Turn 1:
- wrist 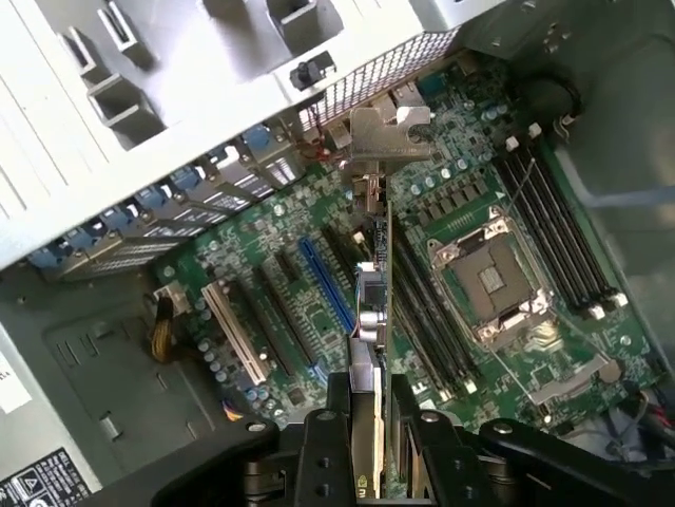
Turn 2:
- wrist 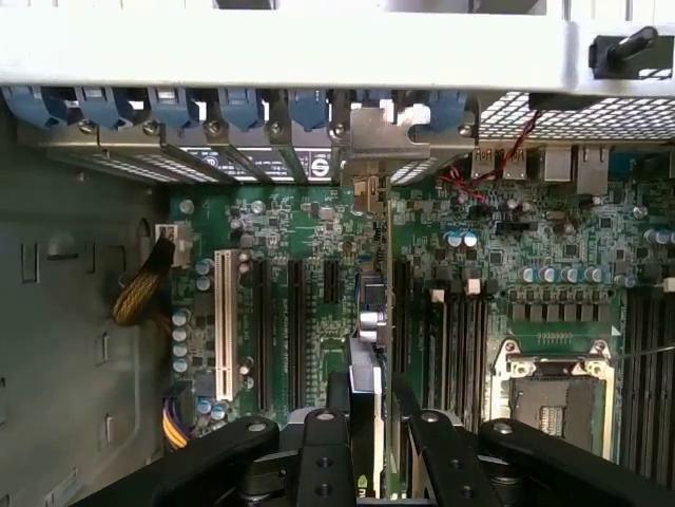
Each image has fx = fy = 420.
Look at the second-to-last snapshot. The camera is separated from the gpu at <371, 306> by 150 mm.
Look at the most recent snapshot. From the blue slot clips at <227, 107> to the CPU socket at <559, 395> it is 247 mm.
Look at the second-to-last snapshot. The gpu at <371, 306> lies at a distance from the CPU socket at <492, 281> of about 209 mm.
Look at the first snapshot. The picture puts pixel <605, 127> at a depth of 266 mm.
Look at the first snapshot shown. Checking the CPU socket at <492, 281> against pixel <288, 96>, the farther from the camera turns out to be the CPU socket at <492, 281>.
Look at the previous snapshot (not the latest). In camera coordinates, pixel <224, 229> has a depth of 328 mm.
